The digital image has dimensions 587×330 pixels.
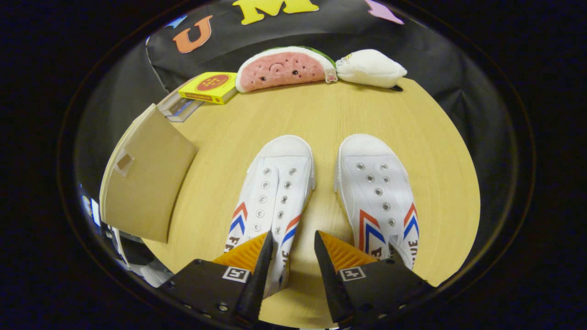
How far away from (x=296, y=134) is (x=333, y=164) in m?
0.095

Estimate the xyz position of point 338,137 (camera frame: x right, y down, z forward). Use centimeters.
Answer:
(6.8, -6.0, 23.9)

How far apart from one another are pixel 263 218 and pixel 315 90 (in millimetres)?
357

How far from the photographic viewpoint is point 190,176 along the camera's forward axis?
0.254 m

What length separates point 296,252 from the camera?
0.485ft

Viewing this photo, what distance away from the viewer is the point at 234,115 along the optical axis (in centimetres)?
33.6

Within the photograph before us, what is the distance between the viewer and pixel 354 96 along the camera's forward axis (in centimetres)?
29.9

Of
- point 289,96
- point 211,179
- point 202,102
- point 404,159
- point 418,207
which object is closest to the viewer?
point 418,207

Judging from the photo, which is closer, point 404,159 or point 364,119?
point 404,159

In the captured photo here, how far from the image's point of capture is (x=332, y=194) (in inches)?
7.48

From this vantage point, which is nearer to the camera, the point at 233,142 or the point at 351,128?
the point at 351,128

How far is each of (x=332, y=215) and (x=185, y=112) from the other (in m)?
0.621

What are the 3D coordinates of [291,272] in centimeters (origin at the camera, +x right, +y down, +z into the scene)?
(-0.7, 14.1, 13.0)

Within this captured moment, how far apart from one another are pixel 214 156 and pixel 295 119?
7.37 inches

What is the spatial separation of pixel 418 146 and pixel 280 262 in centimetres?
29.4

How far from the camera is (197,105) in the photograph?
430 millimetres

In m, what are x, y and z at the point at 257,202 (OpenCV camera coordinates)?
(-0.044, 0.044, 0.156)

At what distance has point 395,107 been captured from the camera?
0.851 ft

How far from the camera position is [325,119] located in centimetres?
26.9

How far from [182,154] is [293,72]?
1.184ft

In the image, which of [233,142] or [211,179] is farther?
[233,142]

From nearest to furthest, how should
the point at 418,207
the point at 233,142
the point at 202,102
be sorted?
the point at 418,207, the point at 233,142, the point at 202,102

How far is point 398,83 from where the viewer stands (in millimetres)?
328
